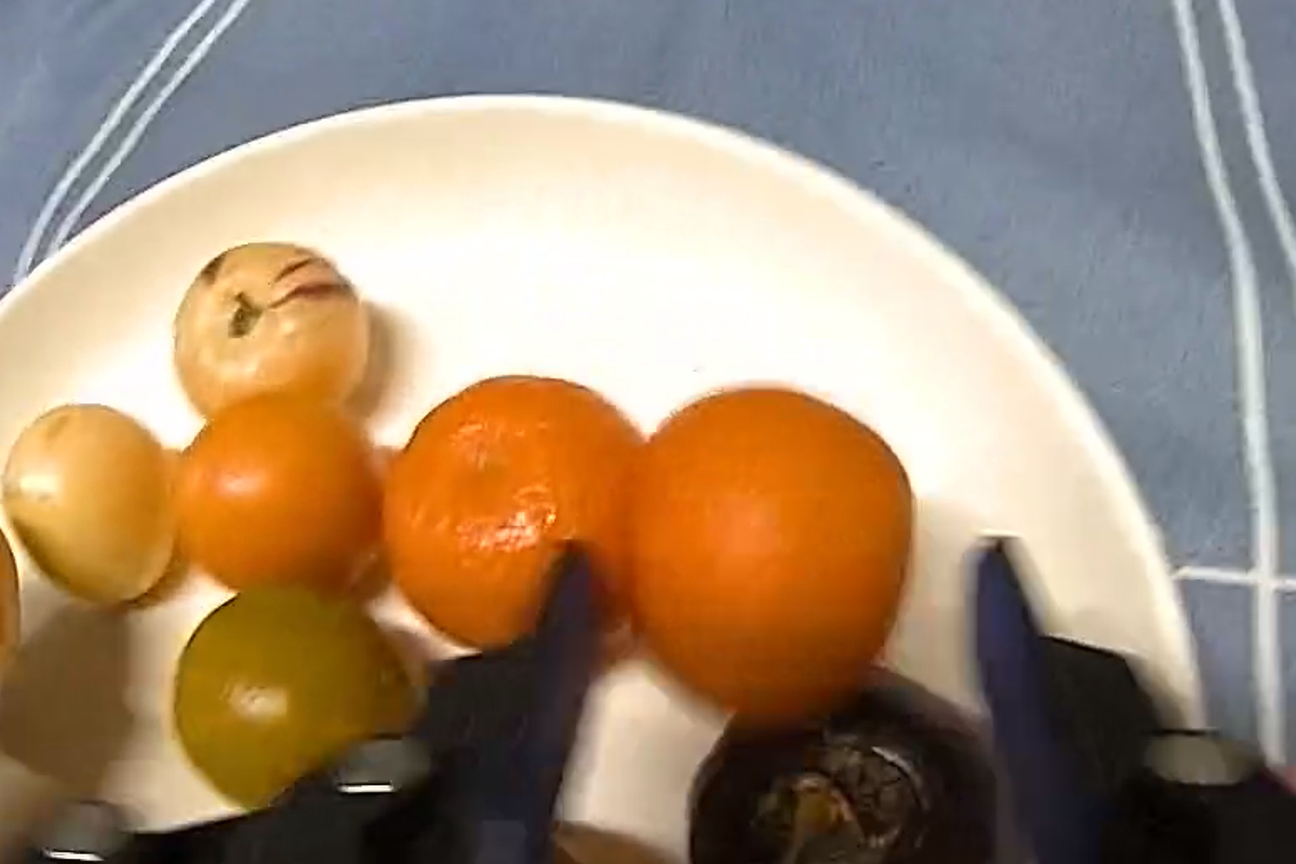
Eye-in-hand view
I'd like the distance from the camera to the orange fruit at (771,555). ~5 inches
Quick check: the orange fruit at (771,555) wider than 1 inch? (yes/no) Yes
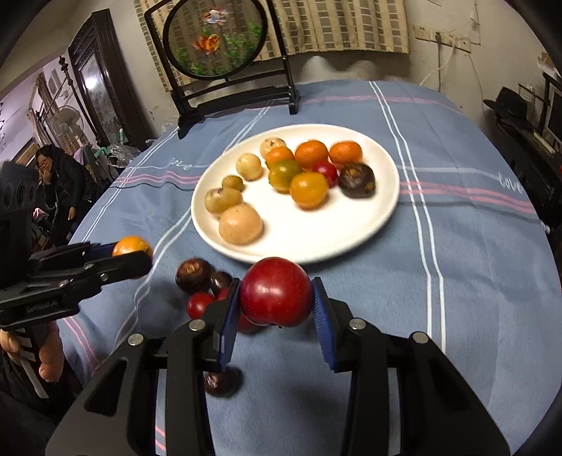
I'd like the distance from the camera to the dark fruit at (355,181). ~9 inches
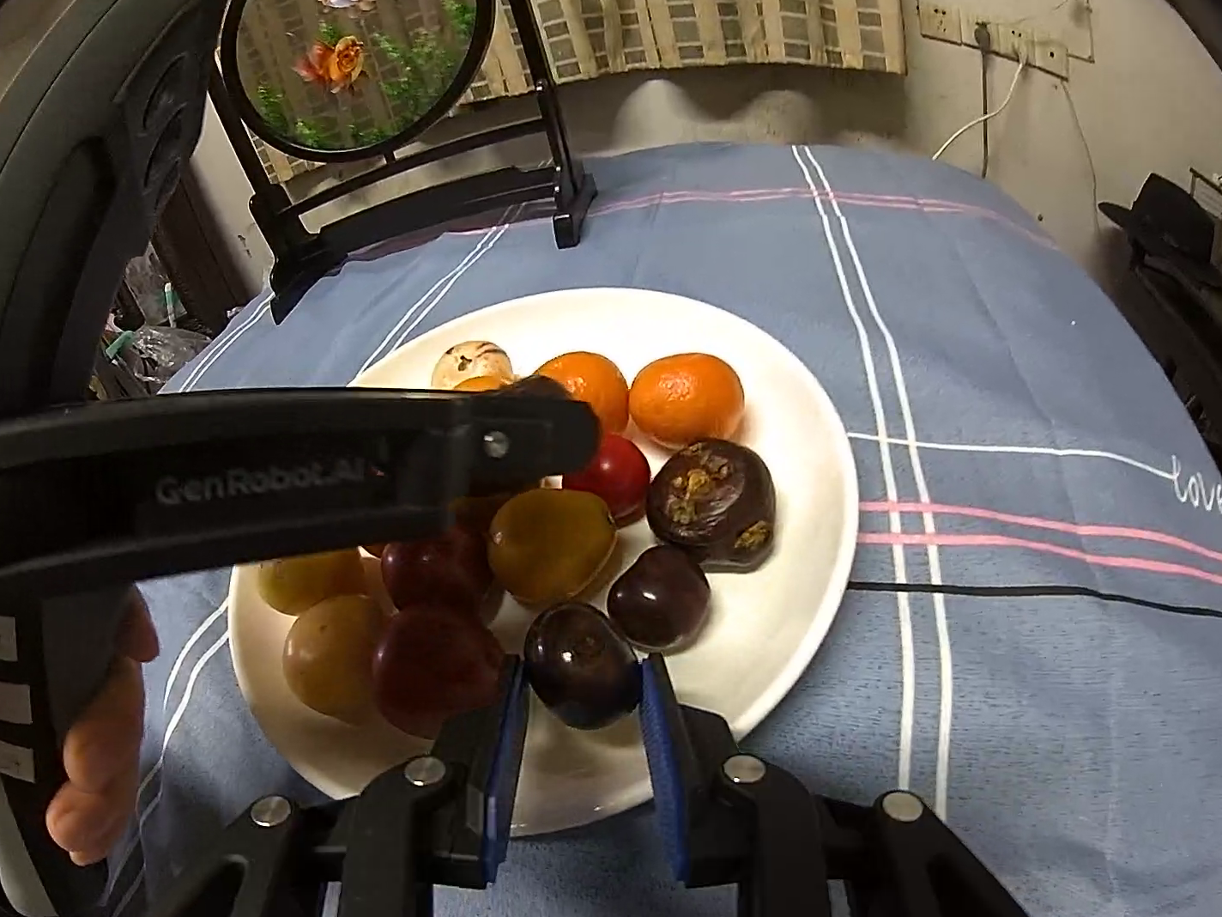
I'd like the distance from the camera to the small dark oval fruit at (581,664). ~4 inches
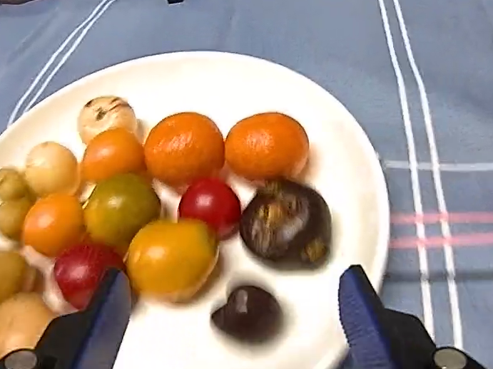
I'd like the distance from the camera to the dark fruit at (287,224). ~8 inches
